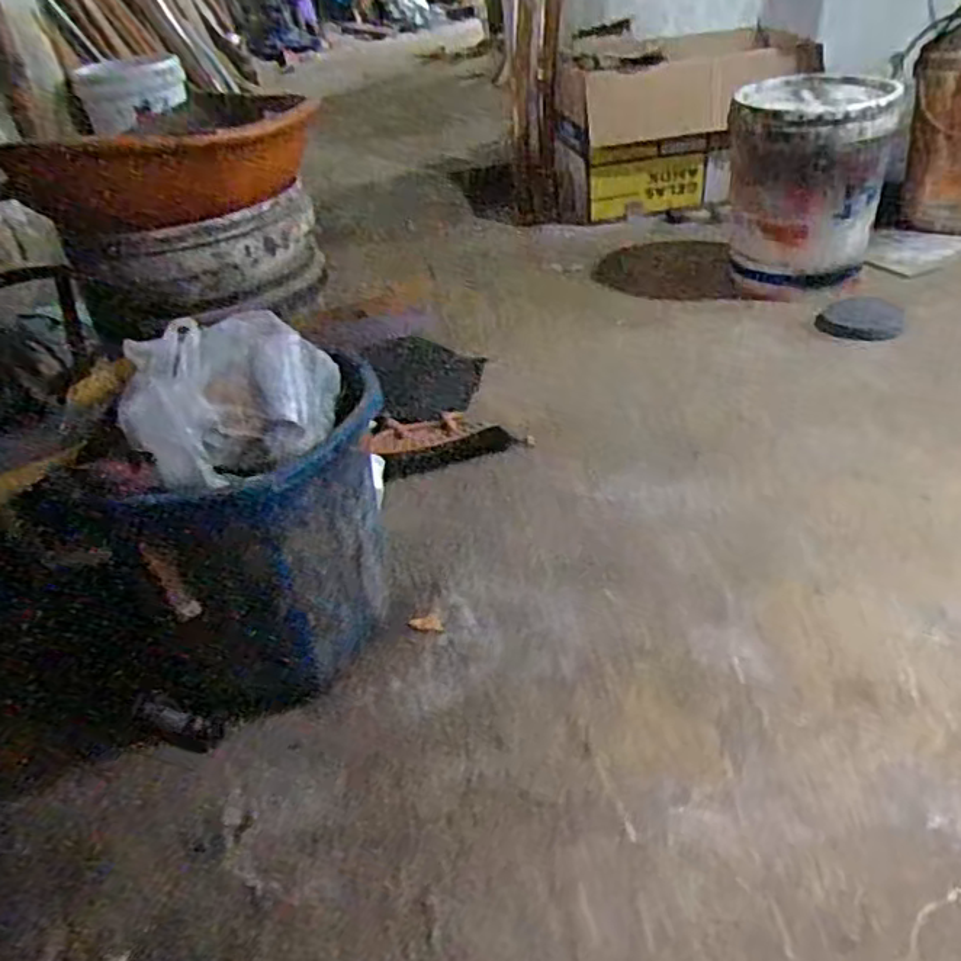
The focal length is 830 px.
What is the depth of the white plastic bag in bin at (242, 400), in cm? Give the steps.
Edge pixels: (120, 400), (339, 400)
Real span ≈ 21.0 cm
Span in the image = 339 − 120 = 219 px
Depth = focal length × real span / span in the image = 830 × 21.0 / 219 = 79.6 cm
